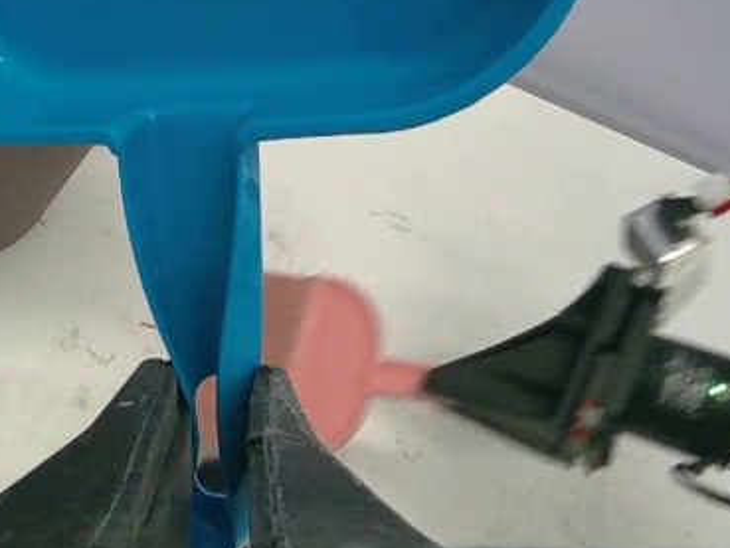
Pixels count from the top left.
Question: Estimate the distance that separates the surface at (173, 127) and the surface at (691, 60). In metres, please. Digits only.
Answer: 0.871

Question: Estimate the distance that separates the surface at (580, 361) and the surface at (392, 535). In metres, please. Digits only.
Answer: 0.389

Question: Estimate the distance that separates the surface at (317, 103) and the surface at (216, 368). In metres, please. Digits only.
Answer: 0.044

